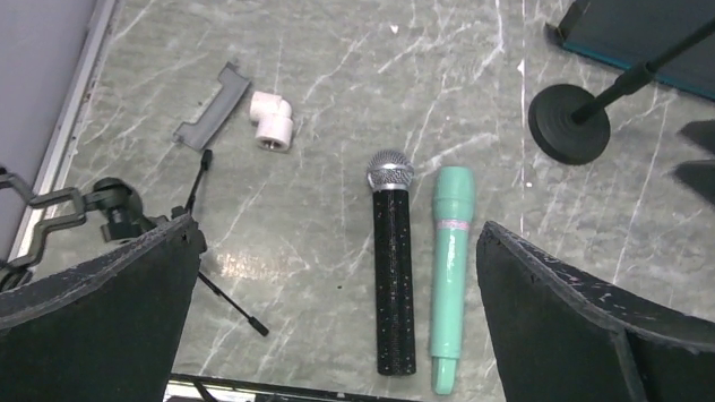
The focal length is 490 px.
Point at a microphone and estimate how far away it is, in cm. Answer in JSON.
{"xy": [390, 169], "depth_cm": 51.4}
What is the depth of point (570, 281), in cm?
9.5
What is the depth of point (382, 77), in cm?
60.2
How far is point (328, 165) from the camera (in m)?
0.554
